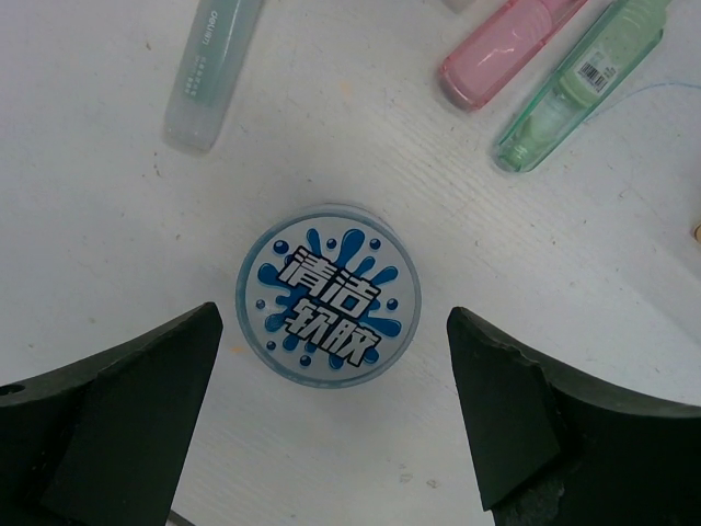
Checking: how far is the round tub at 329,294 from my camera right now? 14.7 centimetres or so.
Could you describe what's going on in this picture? A dark two-fingered gripper is open over a white surface, with a round container with a blue splash and Chinese characters on its top between the fingers. Near the top of the view lie a few pen-like plastic items in pale teal, pink and green. The surface has small specks and marks on it.
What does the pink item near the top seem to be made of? Translucent plastic
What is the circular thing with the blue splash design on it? A round tub of cleaning gel
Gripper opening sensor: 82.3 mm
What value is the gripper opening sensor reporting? The gripper opening sensor reads 82.3 mm.
